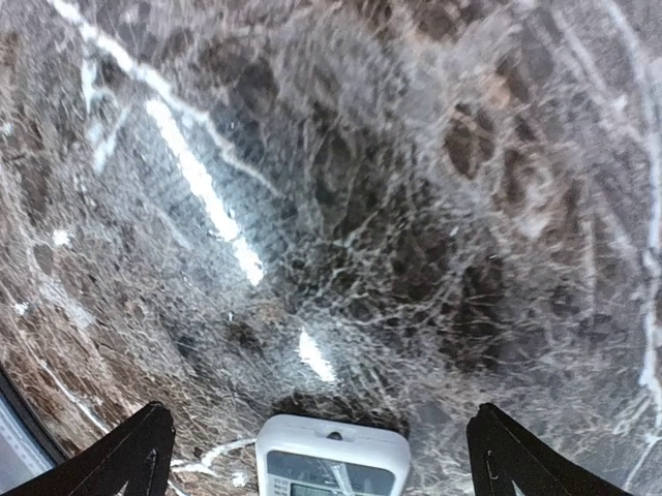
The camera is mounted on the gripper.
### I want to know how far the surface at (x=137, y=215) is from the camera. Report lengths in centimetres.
Around 11.1 cm

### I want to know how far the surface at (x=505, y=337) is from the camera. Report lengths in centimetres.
Around 9.6 cm

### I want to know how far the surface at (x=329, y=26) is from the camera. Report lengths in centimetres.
Around 8.3 cm

